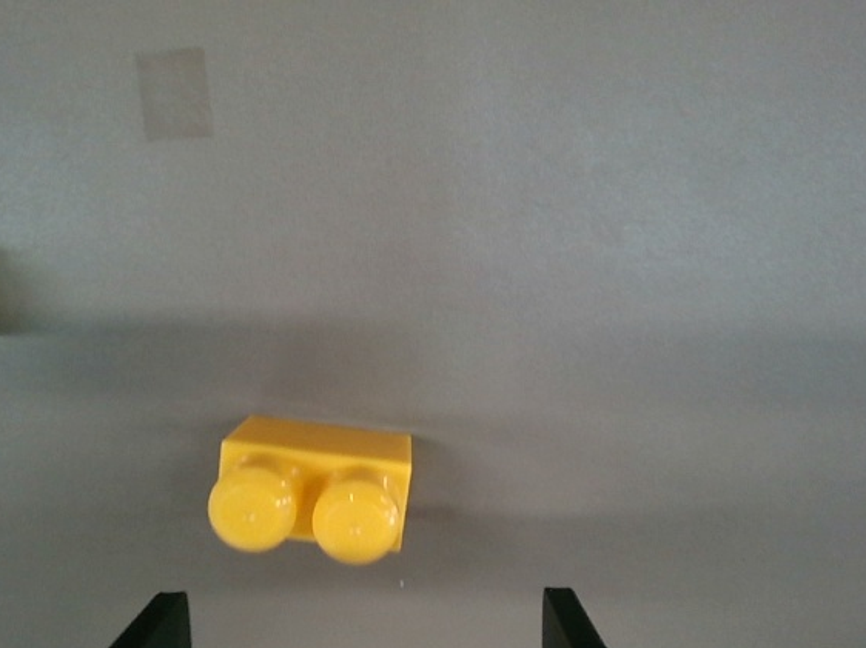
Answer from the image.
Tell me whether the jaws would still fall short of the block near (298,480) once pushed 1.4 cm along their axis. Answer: Yes
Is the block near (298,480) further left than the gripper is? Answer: Yes
